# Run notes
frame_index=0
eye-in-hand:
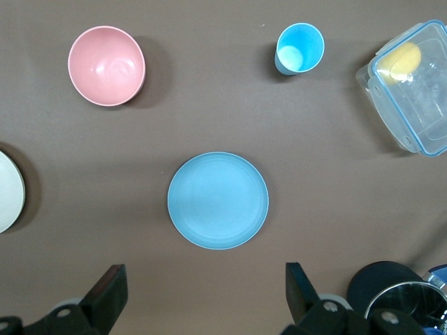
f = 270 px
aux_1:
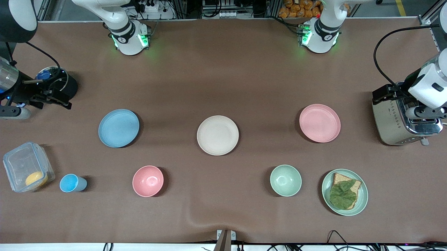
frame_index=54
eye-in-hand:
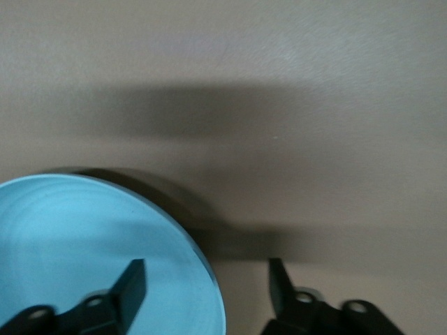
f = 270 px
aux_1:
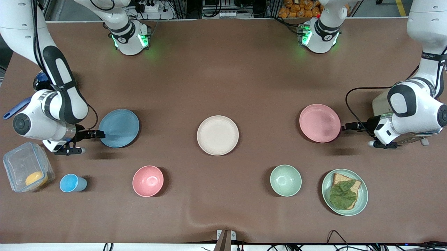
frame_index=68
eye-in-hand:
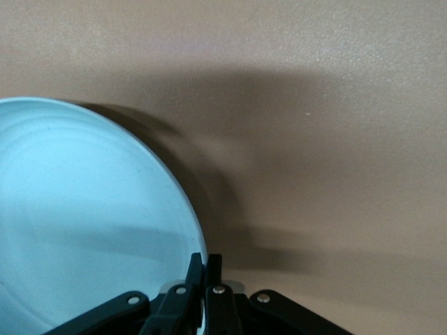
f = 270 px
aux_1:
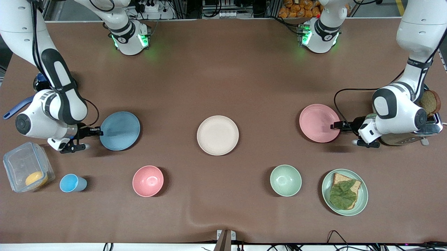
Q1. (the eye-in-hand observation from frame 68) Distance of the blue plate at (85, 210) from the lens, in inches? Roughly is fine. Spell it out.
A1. seven inches

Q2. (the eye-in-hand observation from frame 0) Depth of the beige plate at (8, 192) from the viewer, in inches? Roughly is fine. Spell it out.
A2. twenty-one inches

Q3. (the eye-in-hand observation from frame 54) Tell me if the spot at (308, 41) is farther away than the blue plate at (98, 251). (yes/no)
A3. no

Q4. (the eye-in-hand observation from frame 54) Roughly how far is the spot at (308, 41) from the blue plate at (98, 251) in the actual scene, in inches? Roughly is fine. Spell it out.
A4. eight inches

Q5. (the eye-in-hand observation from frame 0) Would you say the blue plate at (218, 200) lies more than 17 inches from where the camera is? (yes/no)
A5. yes

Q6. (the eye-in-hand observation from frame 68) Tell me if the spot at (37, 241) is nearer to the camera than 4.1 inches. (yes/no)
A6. no

